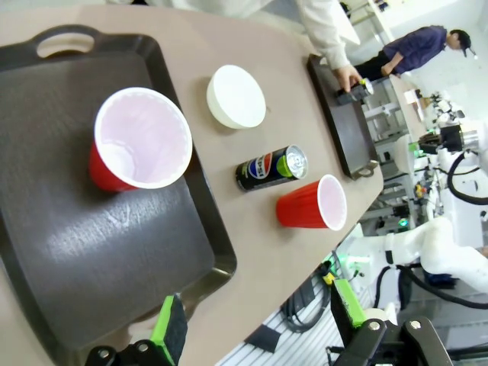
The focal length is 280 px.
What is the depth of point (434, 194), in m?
2.141
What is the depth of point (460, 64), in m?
2.427
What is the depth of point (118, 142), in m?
0.320
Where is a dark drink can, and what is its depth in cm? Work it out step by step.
Position in the image: (271, 166)
Opposite edges: (267, 154), (275, 184)
Apparent span = √((275 - 267)² + (184 - 154)²) = 31 px
True span ≈ 4.8 cm
Depth = focal length × true span / apparent span = 280 × 4.8 / 31 = 43.4 cm
